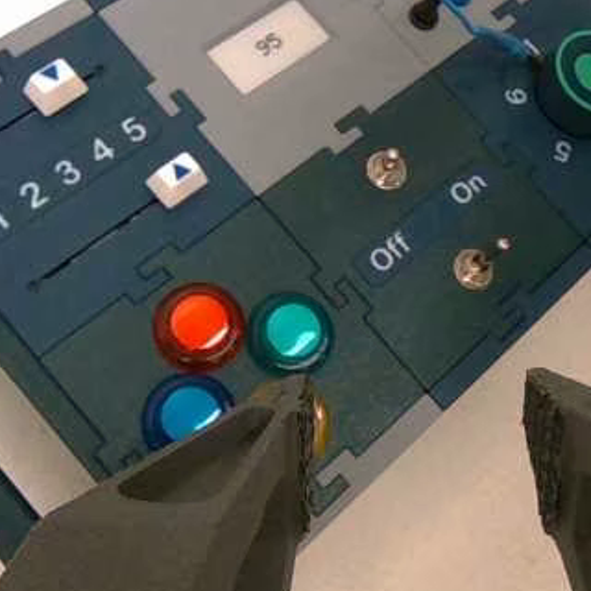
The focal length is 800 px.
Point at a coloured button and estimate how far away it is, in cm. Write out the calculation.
Location: (198, 325)
Edges: (154, 326), (244, 326)
Size in the image = 244 − 154 = 90 px
True size ≈ 3.1 cm
Depth = focal length × true size ÷ size in the image = 800 × 3.1 ÷ 90 = 27.6 cm
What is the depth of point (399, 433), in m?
0.296
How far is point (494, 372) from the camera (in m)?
0.407
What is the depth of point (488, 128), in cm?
34.5
